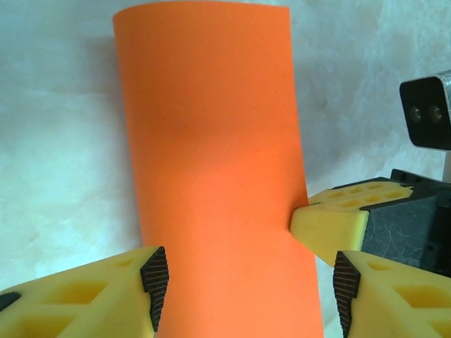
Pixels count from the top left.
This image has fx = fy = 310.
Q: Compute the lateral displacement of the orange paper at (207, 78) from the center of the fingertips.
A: left: 1.9cm
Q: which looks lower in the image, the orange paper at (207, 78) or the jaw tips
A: the jaw tips
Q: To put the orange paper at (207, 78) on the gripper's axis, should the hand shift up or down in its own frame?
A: up
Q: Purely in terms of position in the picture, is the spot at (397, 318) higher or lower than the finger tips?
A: lower
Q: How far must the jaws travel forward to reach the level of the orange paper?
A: 6.3cm
